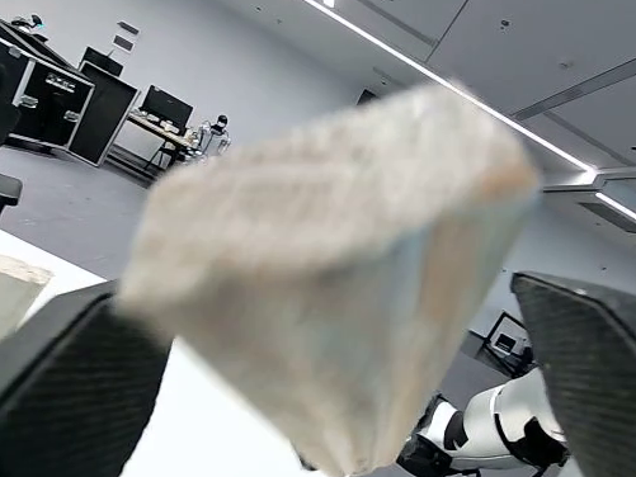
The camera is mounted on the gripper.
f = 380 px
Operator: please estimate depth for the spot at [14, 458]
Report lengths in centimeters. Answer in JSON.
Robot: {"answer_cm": 4.7}
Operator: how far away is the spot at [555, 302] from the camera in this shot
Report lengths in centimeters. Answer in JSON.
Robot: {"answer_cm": 7.3}
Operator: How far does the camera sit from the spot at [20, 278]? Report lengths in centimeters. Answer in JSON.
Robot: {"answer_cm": 18.1}
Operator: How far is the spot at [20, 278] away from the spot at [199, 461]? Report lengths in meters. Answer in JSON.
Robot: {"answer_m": 0.329}
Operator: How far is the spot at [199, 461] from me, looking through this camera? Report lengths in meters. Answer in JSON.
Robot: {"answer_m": 0.422}
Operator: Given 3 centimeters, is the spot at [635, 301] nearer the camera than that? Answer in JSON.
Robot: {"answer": false}
